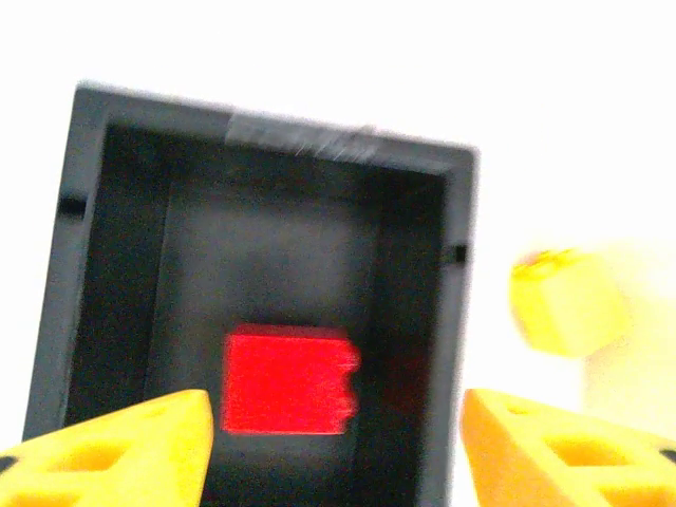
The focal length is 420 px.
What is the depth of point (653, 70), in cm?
23.9
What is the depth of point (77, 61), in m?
0.188
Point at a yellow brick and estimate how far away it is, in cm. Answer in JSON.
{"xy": [568, 306], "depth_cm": 18.6}
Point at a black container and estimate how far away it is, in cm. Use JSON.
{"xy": [205, 221], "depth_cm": 19.2}
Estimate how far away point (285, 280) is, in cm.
19.6
